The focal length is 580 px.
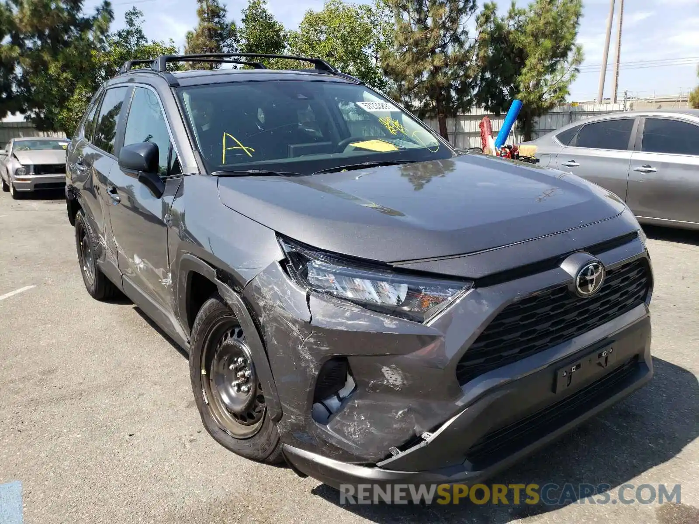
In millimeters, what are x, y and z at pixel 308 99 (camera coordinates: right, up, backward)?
(-252, 1006, -3594)

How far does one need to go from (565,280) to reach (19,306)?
4.81m

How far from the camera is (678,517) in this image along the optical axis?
2246 millimetres

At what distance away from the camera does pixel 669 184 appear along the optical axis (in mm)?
6527

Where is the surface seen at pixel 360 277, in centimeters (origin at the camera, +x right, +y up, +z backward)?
(4, -5, -200)

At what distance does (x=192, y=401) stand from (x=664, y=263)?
193 inches

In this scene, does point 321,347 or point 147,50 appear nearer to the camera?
point 321,347

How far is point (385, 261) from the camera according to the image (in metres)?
1.99

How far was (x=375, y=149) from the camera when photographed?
10.7 feet

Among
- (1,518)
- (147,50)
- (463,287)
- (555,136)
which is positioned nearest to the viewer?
(463,287)

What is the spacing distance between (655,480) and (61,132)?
33.2 metres

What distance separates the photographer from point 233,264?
2.32 metres

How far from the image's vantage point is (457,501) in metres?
2.38

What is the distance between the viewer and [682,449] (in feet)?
8.78

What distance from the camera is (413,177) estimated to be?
9.16ft

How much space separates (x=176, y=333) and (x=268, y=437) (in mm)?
1022

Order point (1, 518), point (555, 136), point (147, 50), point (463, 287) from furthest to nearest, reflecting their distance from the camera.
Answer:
1. point (147, 50)
2. point (555, 136)
3. point (1, 518)
4. point (463, 287)

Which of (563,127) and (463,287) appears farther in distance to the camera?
(563,127)

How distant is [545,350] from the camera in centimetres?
212

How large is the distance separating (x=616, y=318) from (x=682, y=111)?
5.65 metres

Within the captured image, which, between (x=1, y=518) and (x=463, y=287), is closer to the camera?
(x=463, y=287)

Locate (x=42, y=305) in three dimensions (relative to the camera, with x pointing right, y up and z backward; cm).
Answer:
(-272, -39, -515)

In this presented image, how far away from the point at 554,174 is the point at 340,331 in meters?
1.59
